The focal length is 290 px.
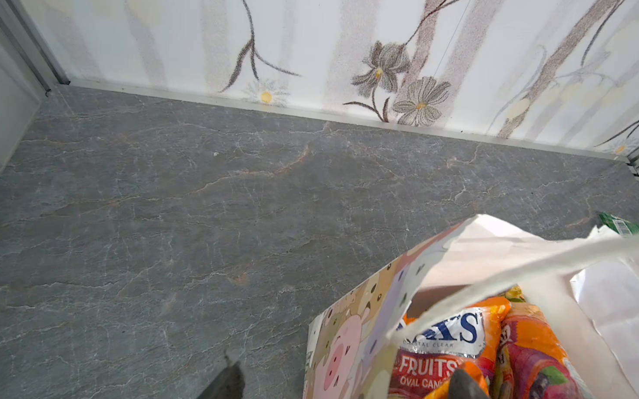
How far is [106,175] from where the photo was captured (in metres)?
0.401

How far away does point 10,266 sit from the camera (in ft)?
1.084

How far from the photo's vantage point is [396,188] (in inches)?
18.35

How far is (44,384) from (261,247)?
22.5 centimetres

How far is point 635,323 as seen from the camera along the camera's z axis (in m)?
0.168

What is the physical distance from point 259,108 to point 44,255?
33.5 centimetres

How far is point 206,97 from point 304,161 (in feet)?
0.641

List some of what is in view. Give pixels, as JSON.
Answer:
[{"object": "cartoon wall", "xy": [343, 364]}]

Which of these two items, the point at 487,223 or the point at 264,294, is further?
the point at 264,294

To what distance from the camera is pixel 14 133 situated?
1.429 ft

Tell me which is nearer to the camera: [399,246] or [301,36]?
[399,246]

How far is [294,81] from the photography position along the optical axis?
511 millimetres

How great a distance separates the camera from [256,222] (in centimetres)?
39.8

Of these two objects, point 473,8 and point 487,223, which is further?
point 473,8

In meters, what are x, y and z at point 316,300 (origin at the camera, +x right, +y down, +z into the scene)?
(-0.002, 0.116, 0.355)

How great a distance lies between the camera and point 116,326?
12.35 inches

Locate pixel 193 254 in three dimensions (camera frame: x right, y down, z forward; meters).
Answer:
(-0.149, 0.063, 0.364)

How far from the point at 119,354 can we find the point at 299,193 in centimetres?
26.2
